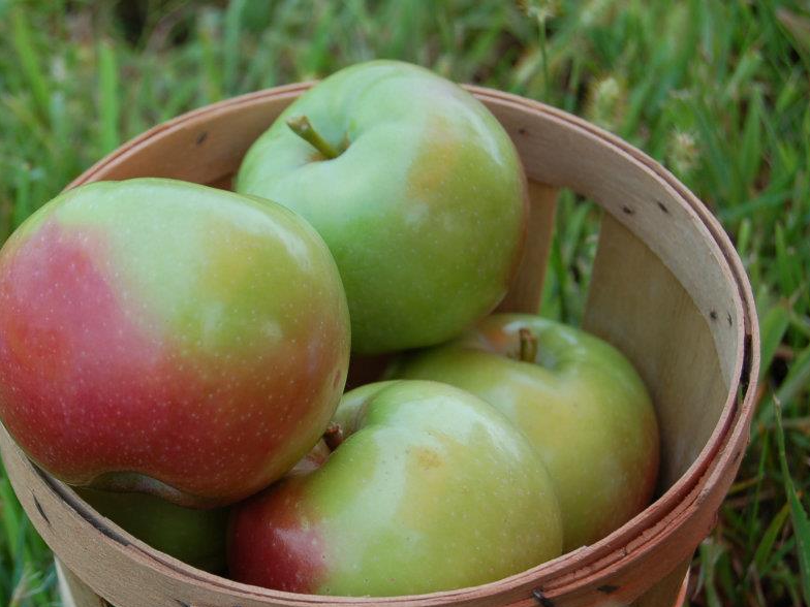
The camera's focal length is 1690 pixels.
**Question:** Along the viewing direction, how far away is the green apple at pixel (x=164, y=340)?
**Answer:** approximately 36.0 cm

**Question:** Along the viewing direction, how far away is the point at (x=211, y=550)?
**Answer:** approximately 42.2 cm

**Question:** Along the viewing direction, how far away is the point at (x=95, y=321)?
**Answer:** approximately 36.2 cm

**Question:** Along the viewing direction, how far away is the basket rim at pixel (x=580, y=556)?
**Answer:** approximately 34.8 cm

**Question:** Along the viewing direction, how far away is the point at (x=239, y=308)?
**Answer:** approximately 36.4 cm

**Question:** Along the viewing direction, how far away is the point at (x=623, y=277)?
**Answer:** approximately 48.2 cm

